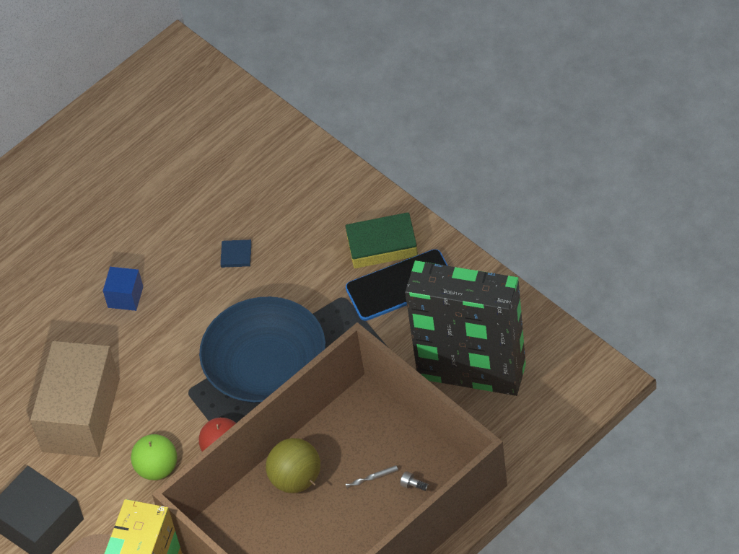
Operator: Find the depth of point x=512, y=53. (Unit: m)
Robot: 5.41m.
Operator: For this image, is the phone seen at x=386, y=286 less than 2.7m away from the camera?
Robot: No.
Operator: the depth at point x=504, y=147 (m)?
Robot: 5.28m.
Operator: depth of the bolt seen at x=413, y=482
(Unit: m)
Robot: 3.93m.
